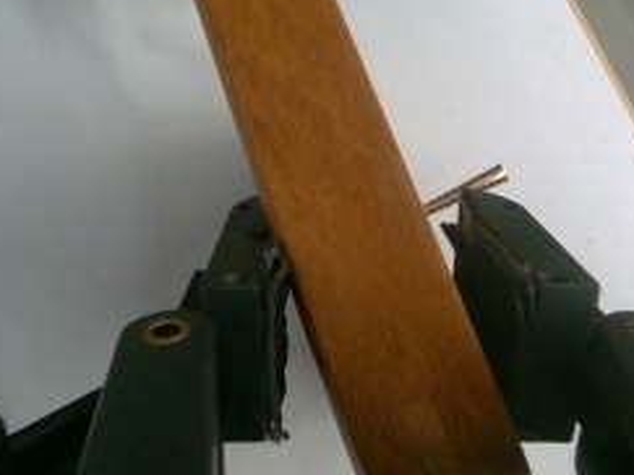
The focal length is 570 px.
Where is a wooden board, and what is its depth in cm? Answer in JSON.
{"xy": [423, 421], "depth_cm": 7.5}
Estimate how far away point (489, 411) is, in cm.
7.6
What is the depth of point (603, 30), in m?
1.611
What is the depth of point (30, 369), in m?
0.165
